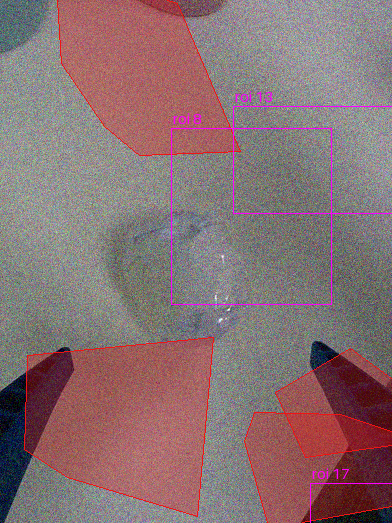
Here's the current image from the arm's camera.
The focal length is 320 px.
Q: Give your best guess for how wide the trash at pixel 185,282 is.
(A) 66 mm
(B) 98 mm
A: (A)
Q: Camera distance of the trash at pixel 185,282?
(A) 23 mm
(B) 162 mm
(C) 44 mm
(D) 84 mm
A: (B)
